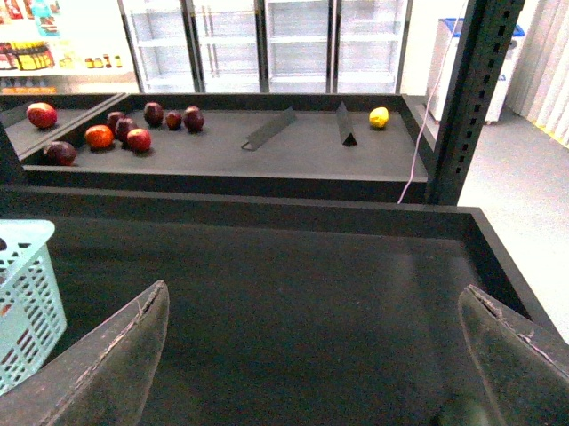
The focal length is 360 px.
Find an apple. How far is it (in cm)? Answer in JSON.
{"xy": [42, 114], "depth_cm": 134.9}
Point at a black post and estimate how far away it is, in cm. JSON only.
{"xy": [489, 26], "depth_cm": 56.8}
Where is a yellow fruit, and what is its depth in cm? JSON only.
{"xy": [380, 114], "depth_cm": 130.4}
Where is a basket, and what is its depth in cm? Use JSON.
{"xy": [32, 317], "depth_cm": 47.2}
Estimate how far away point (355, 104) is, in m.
1.489
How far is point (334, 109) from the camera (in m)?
1.502
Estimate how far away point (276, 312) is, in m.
0.601
